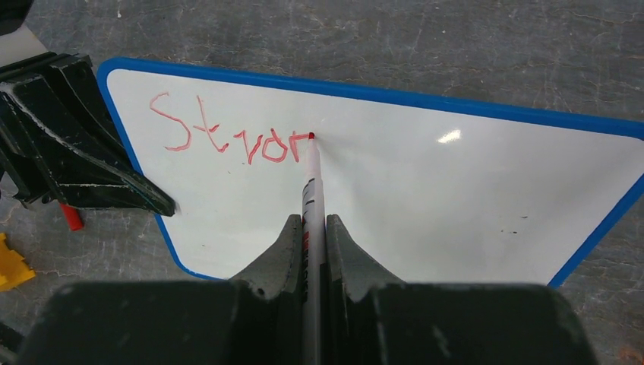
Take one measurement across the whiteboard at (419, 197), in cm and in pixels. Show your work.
Physical size ≈ 29.7 cm
Endpoints: (133, 164), (617, 220)
Size in the image = sqrt((617 - 133)^2 + (220 - 164)^2) = 487 px
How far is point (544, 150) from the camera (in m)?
0.155
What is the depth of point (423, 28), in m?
0.328
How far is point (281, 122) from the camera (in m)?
0.180
